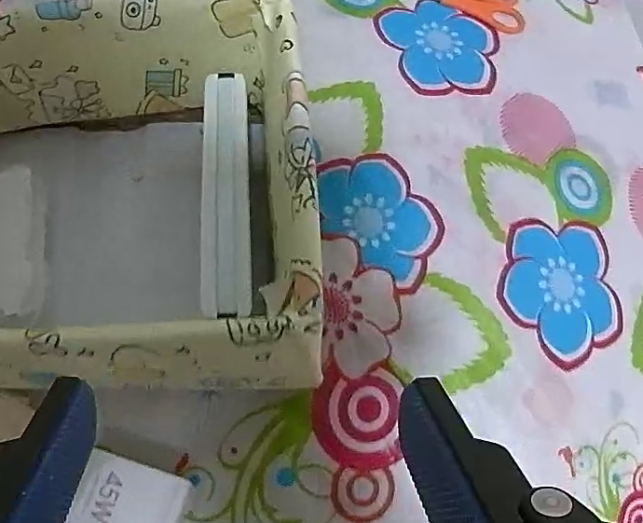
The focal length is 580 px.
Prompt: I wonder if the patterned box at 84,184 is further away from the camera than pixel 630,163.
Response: no

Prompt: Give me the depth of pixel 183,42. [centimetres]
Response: 24.2 centimetres, roughly.

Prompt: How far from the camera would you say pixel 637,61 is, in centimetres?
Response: It's 36.8 centimetres away.

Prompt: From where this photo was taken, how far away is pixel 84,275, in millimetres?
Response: Approximately 266 millimetres.

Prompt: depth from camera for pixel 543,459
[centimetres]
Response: It's roughly 26.1 centimetres from the lens.

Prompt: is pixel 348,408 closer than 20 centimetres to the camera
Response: no

